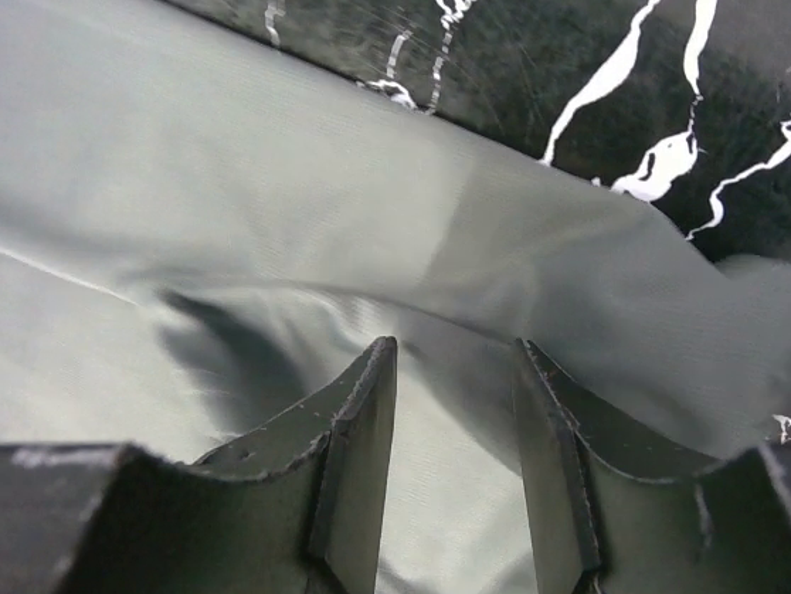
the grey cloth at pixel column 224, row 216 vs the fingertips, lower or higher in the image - higher
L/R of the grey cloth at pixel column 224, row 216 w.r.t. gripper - left
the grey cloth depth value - 18.2 centimeters
